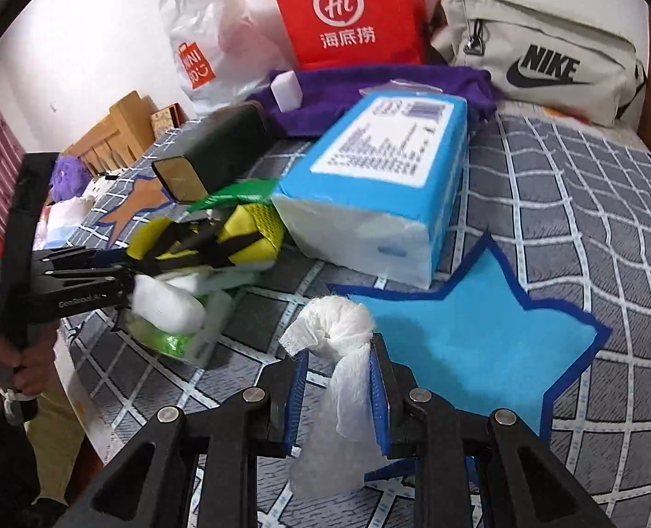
Out of the spot at pixel (x=389, y=127) and the spot at pixel (x=546, y=435), which is closer in?
spot at pixel (x=546, y=435)

Out of the spot at pixel (x=456, y=145) and the spot at pixel (x=209, y=173), which is closer in?
spot at pixel (x=456, y=145)

Out of the spot at pixel (x=463, y=281) and the spot at pixel (x=499, y=323), which is closer in?
spot at pixel (x=499, y=323)

I'd like the distance from the camera to the spot at pixel (x=364, y=77). (Unit: meters) Round it. Just the number.
0.38

